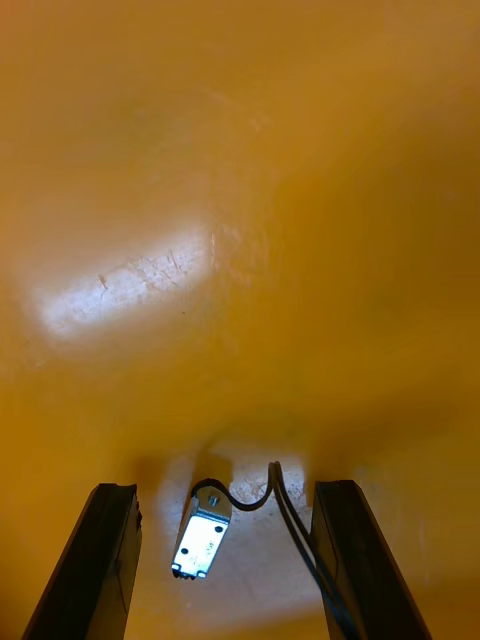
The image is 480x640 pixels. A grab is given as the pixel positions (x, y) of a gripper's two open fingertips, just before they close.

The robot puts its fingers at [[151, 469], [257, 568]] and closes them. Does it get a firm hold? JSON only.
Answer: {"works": true}

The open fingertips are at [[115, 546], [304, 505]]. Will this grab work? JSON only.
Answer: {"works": true}

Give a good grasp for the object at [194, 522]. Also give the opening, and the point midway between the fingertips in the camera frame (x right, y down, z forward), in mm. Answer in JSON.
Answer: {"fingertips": [[146, 503], [260, 545]], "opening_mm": 34, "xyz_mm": [-8, 60, 109]}

